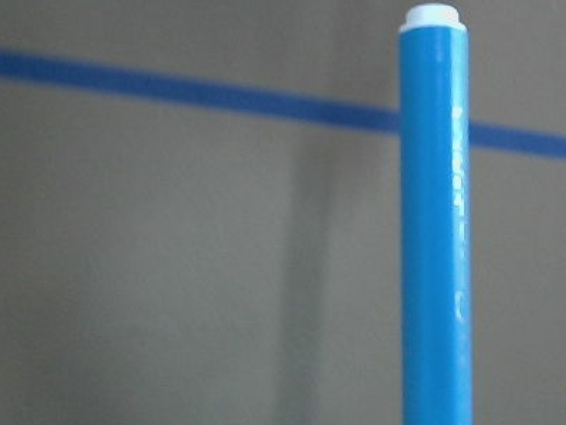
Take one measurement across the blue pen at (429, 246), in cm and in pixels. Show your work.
Actual span: about 1.5 cm
Opposite edges: (402, 247), (468, 246)
Span in the image = sqrt((468 - 402)^2 + (247 - 246)^2) = 66 px
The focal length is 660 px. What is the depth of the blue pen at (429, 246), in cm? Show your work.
Depth = focal length * actual span / span in the image = 660 * 1.5 / 66 = 15.0 cm
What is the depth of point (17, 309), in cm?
24.5
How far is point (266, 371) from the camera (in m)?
0.272
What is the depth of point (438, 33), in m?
0.150
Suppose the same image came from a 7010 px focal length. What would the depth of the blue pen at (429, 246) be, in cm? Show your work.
Depth = focal length * actual span / span in the image = 7010 * 1.5 / 66 = 159.3 cm
